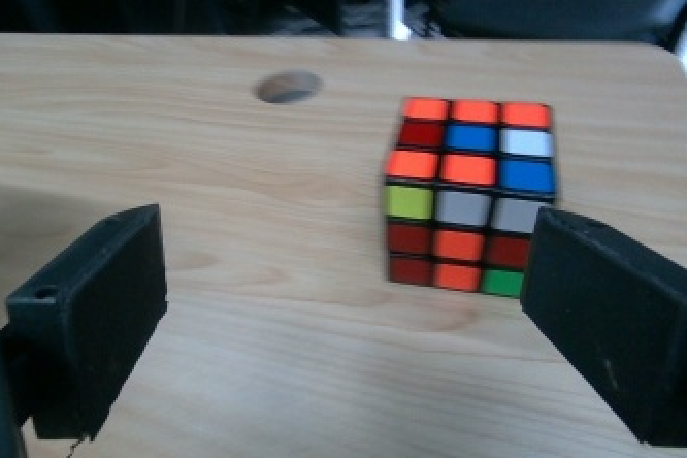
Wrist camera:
length of the coloured cube: 8 cm.
the coloured cube depth estimate: 15 cm.
the coloured cube real width: 5 cm.
